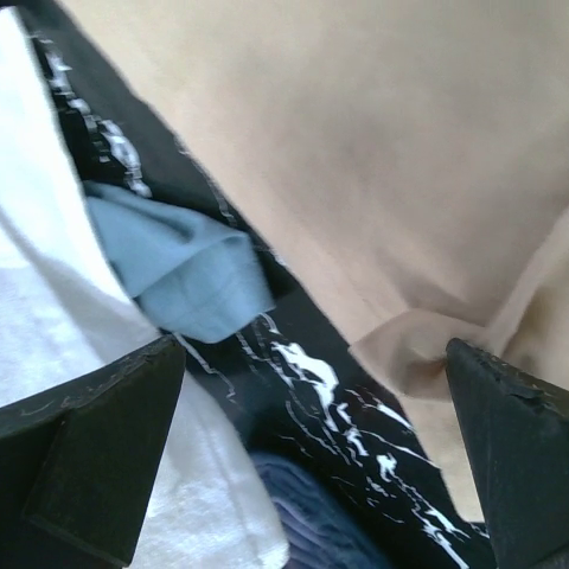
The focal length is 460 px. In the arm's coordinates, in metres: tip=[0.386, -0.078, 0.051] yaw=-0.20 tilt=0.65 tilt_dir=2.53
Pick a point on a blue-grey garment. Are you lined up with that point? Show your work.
Blue-grey garment: pixel (189, 267)
Going straight down, the gripper lands at: (377, 288)
Offset right in the image: about -0.106 m
Offset up in the image: about -0.029 m (measured parallel to the ground, though from here the point appears above the landing spot)
Image right, in the arm's axes = (cos(yaw), sin(yaw)) = (cos(-0.20), sin(-0.20)) = (0.980, -0.199)
Image up, in the arm's axes = (-sin(yaw), cos(yaw)) = (0.199, 0.980)
Move = offset right * image right + offset up * image up = -0.106 * (0.980, -0.199) + (-0.029) * (0.199, 0.980) = (-0.110, -0.007) m
Target = tip + move = (0.386, -0.078) + (-0.110, -0.007) = (0.276, -0.085) m
Distance to move = sqrt((-0.110)^2 + (-0.007)^2) = 0.110 m
Lined up (within 0.02 m)? 0.110 >= 0.02, so no
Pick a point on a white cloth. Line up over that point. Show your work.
White cloth: pixel (36, 314)
Going straight down, the gripper lands at: (377, 288)
Offset right in the image: about -0.160 m
Offset up in the image: about -0.048 m
Image right, in the arm's axes = (cos(yaw), sin(yaw)) = (cos(-0.20), sin(-0.20)) = (0.980, -0.199)
Image up, in the arm's axes = (-sin(yaw), cos(yaw)) = (0.199, 0.980)
Move = offset right * image right + offset up * image up = -0.160 * (0.980, -0.199) + (-0.048) * (0.199, 0.980) = (-0.166, -0.015) m
Target = tip + move = (0.386, -0.078) + (-0.166, -0.015) = (0.220, -0.093) m
Distance to move = sqrt((-0.166)^2 + (-0.015)^2) = 0.167 m
Lined up before the move (within 0.02 m)? 0.167 >= 0.02, so no
